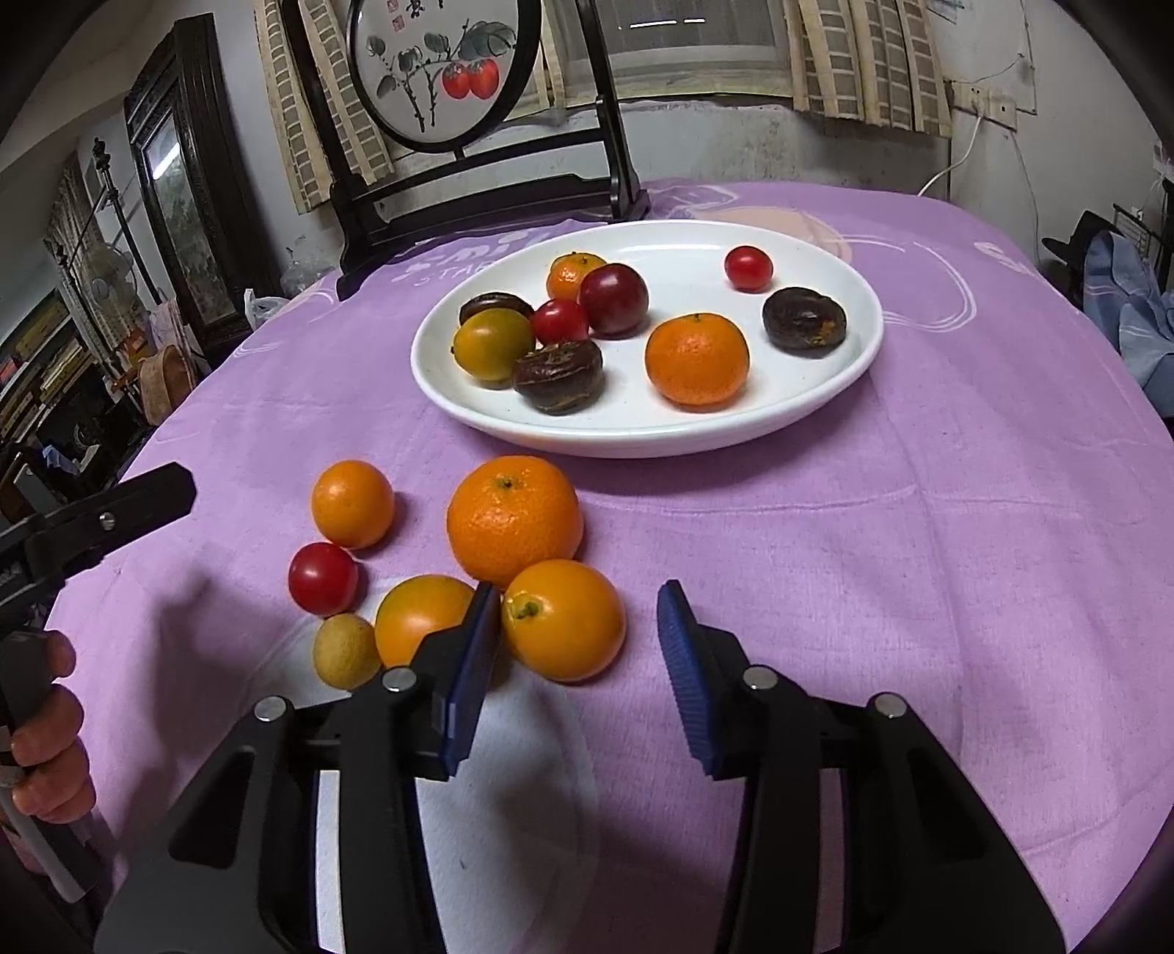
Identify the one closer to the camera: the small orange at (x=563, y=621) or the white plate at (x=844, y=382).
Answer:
Should be the small orange.
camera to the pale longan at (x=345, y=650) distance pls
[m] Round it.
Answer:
About 0.13 meters from the camera.
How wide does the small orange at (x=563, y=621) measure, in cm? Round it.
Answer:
3 centimeters, roughly.
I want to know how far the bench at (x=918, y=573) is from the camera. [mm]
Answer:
Close to 118 millimeters.
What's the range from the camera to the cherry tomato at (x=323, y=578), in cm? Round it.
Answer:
15 centimeters from the camera.
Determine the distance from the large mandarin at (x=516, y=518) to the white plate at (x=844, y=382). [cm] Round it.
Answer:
I'd say 12 centimeters.
